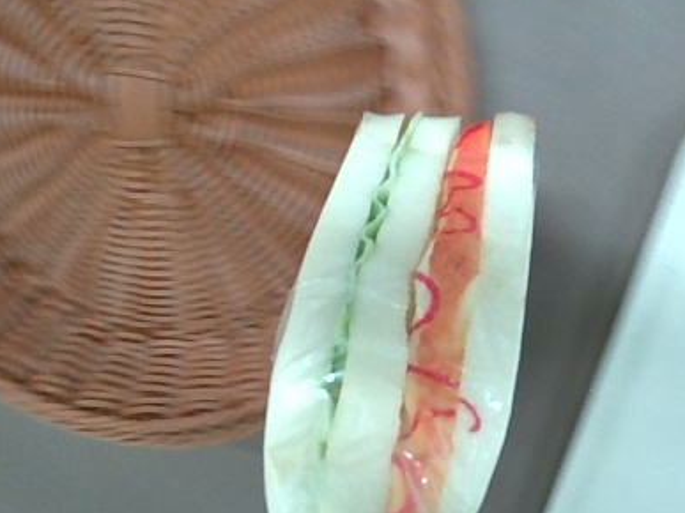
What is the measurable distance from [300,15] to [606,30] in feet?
0.418

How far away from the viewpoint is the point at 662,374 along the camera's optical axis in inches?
11.81

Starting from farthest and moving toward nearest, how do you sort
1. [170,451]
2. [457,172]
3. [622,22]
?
[170,451]
[622,22]
[457,172]

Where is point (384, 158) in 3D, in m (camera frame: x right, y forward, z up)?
(0.011, 0.171, 0.024)

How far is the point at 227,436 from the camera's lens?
0.304 meters

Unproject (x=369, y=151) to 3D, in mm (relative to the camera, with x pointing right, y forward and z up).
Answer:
(7, 175, 26)

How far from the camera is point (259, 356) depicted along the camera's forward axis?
32.5cm

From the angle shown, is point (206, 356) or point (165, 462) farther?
point (165, 462)

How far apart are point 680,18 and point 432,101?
0.113m

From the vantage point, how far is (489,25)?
29.4cm

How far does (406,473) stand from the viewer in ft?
0.384

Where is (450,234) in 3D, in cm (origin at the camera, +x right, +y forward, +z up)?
(2.3, 14.6, 0.5)

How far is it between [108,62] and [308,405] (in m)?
0.252

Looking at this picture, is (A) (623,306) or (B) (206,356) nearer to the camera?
(A) (623,306)

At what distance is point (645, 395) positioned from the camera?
0.998ft

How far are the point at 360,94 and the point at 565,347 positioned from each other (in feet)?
0.483

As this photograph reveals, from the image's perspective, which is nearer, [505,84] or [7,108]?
[505,84]

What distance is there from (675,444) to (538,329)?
0.284 ft

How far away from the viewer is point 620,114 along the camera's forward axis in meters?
0.286

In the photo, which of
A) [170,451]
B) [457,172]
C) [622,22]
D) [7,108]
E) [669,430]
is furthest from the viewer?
[170,451]

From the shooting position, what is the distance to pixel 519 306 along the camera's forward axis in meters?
0.135

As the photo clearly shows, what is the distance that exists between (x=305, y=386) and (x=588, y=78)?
8.55 inches

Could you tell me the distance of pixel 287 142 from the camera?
0.316 meters
